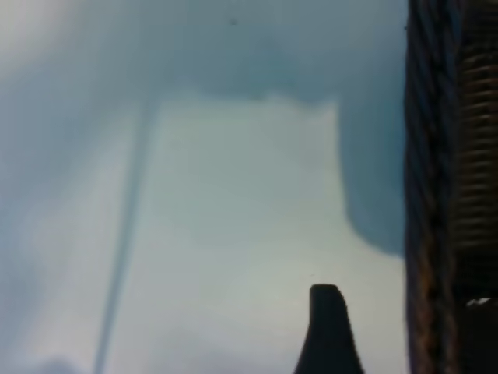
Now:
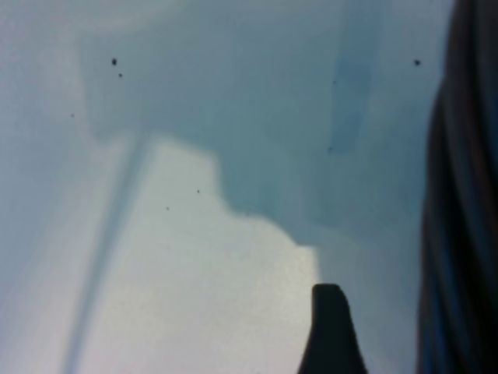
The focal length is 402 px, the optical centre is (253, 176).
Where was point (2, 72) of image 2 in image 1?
[174, 31]
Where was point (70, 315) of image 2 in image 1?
[190, 188]
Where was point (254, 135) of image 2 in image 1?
[313, 70]
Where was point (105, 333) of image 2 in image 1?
[210, 201]
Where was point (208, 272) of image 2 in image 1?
[279, 157]
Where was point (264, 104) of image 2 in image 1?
[320, 52]
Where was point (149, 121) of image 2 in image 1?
[254, 61]
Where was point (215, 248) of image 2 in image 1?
[285, 142]
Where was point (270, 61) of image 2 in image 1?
[324, 28]
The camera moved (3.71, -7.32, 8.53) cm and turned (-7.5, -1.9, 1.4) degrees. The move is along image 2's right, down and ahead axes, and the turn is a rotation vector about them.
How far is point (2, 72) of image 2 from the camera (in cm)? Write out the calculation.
In image 1: (174, 31)
Lens distortion: small
With the camera's turn undone = (174, 31) rotated by (7.5, 1.9, -1.4) degrees = (179, -29)
Shift in x = 179 - 2 = 177 px
Pixels from centre = 179 - 253 = -74 px
Depth = (focal length * move right - pixels from centre * move ahead) / shift = (402 * 3.71 - (-74) * 8.53) / 177 = (1491.42 - (-631.22)) / 177 = 2122.64 / 177 = 12.0 cm
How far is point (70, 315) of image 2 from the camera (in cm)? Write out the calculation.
In image 1: (190, 188)
Lens distortion: small
With the camera's turn undone = (190, 188) rotated by (7.5, 1.9, -1.4) degrees = (203, 137)
Shift in y = 137 - 315 = -178 px
Pixels from centre = 137 - 176 = -39 px
Depth = (focal length * move down - pixels from centre * move ahead) / shift = (402 * (-7.32) - (-39) * 8.53) / (-178) = (-2942.64 - (-332.67)) / (-178) = -2609.97 / (-178) = 14.7 cm
